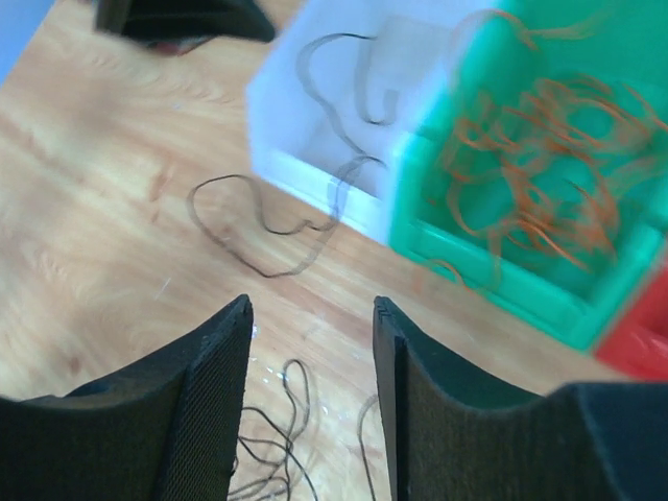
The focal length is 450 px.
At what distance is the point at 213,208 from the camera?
0.373 meters

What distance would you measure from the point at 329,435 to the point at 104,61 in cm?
45.2

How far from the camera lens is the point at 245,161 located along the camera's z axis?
374 mm

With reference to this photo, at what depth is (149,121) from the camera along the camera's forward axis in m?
0.429

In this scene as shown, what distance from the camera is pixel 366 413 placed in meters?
0.284

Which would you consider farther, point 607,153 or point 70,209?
point 70,209

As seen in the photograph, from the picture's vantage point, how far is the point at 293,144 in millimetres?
334

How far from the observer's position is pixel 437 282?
0.290 m

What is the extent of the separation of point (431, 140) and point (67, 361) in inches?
13.94

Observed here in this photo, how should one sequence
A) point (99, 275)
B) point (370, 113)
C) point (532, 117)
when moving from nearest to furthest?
point (532, 117), point (370, 113), point (99, 275)

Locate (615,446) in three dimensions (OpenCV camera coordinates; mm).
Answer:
(20, 14, 32)

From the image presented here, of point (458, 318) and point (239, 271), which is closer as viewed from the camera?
point (458, 318)

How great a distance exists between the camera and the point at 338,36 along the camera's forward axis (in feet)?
1.040

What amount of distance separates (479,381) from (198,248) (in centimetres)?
31.9

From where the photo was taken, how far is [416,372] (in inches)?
3.30

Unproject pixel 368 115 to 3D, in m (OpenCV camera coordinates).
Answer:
(0.026, -0.102, 0.339)

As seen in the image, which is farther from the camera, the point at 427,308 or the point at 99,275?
the point at 99,275

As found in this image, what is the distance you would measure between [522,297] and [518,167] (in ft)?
0.303

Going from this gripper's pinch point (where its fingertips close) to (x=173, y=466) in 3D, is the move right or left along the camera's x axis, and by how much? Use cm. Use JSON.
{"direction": "left", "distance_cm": 2.0}

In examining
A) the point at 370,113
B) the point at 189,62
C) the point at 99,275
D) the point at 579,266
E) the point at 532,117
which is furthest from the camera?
the point at 189,62

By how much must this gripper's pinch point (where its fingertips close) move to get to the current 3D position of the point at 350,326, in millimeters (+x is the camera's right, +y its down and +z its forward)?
(17, 32, 154)

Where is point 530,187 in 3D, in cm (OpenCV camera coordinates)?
(12.2, -3.9, 27.7)

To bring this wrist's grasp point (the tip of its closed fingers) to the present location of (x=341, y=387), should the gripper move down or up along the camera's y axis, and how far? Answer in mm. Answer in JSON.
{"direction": "down", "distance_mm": 71}

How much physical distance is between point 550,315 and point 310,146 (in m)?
0.211

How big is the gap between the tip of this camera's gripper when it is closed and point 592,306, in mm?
140

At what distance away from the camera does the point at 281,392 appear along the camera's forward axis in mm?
307

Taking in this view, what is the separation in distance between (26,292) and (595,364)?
0.475 m
